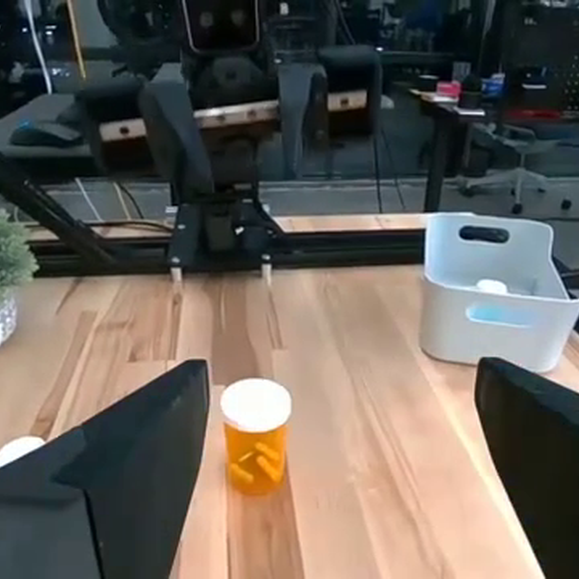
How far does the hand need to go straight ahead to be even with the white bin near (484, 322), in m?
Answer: 0.323 m or so.
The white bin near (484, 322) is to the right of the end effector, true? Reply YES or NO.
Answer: YES
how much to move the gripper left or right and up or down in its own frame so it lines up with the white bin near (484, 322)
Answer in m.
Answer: Move the gripper 0.148 m right and 0.131 m down.
